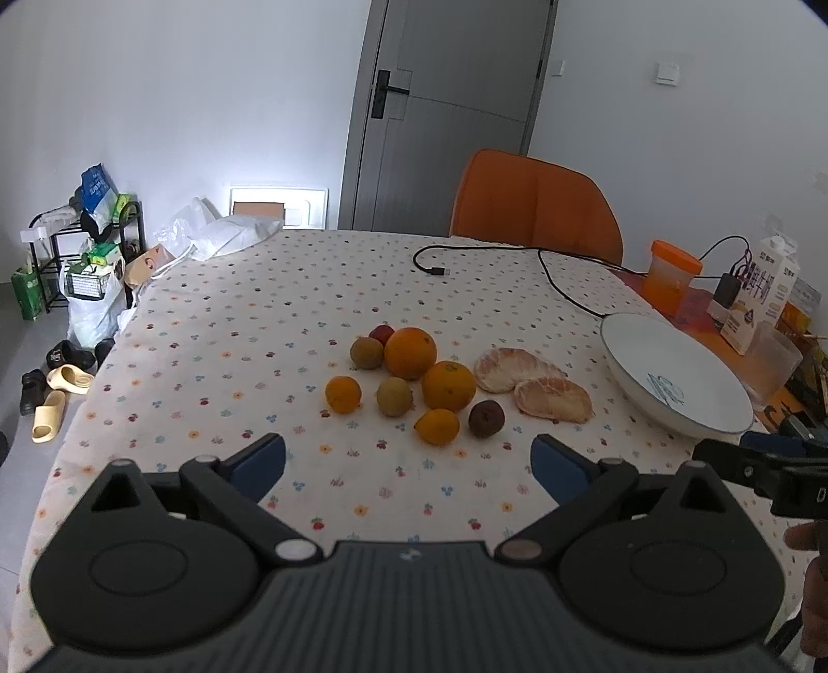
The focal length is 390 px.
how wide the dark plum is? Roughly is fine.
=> 27 millimeters
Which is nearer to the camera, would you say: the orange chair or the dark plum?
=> the dark plum
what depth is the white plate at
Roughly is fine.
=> 375 millimeters
